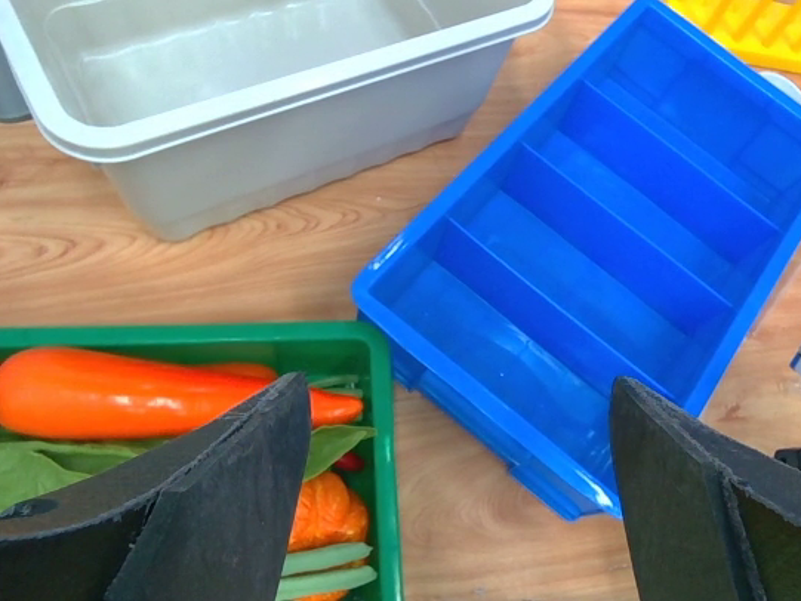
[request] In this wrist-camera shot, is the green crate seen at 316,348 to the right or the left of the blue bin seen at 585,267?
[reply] Left.
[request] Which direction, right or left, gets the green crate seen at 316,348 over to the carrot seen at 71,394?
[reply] Left.
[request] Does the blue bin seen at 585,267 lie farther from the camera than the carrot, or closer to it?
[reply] Farther.
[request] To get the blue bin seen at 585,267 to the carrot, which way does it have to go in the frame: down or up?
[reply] Down.
